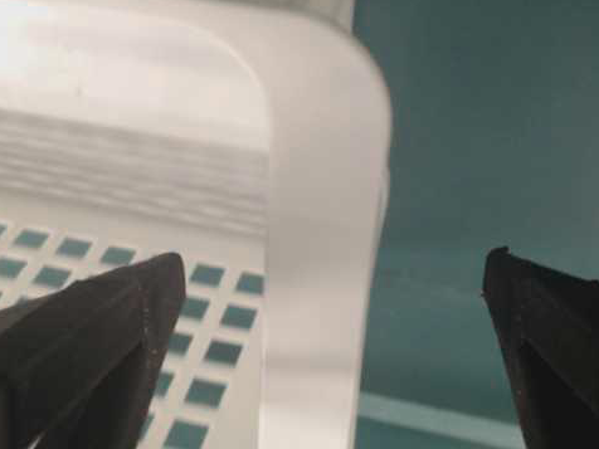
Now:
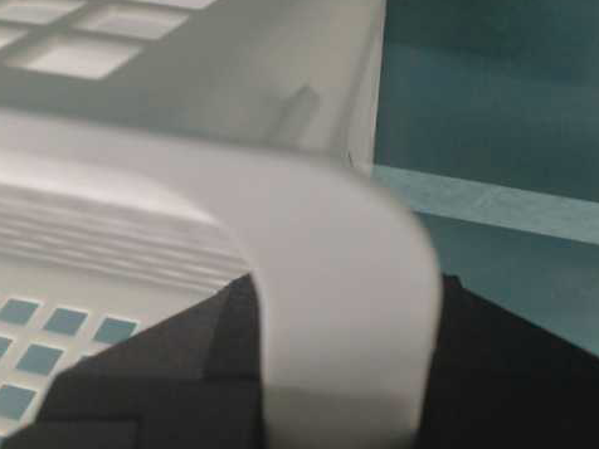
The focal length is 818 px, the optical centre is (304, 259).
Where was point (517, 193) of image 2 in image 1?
[395, 401]
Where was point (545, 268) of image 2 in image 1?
[418, 444]
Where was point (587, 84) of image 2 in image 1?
[430, 344]
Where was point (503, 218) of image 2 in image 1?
[388, 414]
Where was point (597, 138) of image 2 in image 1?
[441, 373]
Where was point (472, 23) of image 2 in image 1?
hidden
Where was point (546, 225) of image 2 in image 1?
[416, 420]
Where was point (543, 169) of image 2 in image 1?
[409, 388]
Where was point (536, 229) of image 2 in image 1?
[410, 422]
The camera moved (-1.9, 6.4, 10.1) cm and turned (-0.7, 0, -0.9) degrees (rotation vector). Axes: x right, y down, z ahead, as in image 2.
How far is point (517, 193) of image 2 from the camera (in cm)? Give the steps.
Same point in image 1: (395, 401)
Lens distortion: small
Corrected for the turn = (395, 401) rotated by (0.7, 0, 0.9) degrees = (393, 392)
Disparity in y = 392 − 193 = 199 px
Pixels from centre = 392 − 259 = 133 px
Depth = (focal length × move down − pixels from centre × move ahead) / disparity = (818 × 6.4 − 133 × 10.1) / 199 = (5235.2 − 1343.3) / 199 = 3891.9 / 199 = 19.6 cm
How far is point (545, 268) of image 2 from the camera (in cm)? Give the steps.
Same point in image 1: (418, 444)
Lens distortion: small
Corrected for the turn = (418, 444) rotated by (0.7, 0, 0.9) degrees = (415, 435)
Disparity in y = 435 − 268 = 167 px
Pixels from centre = 435 − 259 = 176 px
Depth = (focal length × move down − pixels from centre × move ahead) / disparity = (818 × 6.4 − 176 × 10.1) / 167 = (5235.2 − 1777.6) / 167 = 3457.6 / 167 = 20.7 cm
